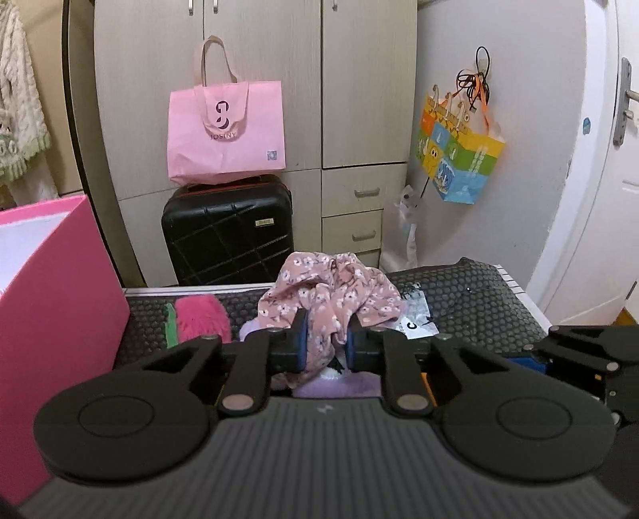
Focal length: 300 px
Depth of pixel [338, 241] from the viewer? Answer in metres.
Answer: 1.162 m
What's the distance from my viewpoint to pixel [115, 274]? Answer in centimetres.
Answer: 19.7 cm
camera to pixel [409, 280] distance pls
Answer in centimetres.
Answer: 25.3 cm
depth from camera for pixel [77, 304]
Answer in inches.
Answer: 5.4 in
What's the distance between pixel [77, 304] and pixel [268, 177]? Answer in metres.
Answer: 0.723 m
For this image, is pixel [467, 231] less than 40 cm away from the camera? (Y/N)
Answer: N
